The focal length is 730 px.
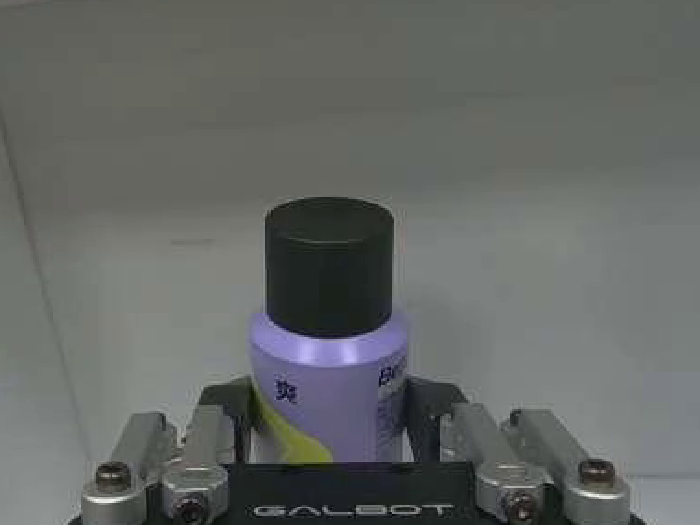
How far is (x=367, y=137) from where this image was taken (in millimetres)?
236

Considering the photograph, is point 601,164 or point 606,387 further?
point 606,387

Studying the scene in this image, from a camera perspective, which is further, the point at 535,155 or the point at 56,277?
the point at 56,277

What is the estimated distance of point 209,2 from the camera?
22.3 cm

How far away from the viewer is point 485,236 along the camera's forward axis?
246 mm

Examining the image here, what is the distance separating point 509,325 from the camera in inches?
10.18

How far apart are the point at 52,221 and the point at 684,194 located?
8.50 inches

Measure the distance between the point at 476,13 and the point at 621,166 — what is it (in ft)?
0.22

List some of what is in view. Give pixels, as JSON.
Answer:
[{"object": "black cap", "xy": [330, 271]}]

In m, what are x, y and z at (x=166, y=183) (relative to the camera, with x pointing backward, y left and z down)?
(-0.245, 0.064, -0.028)

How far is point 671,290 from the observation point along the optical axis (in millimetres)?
250

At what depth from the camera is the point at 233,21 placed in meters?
0.22

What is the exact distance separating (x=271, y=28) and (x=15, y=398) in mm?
154

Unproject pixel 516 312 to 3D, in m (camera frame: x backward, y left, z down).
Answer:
(-0.257, -0.058, 0.017)

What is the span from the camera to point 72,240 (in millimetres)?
256

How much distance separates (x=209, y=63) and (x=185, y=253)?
68mm

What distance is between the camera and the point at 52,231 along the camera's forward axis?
255 mm

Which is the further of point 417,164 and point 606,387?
point 606,387
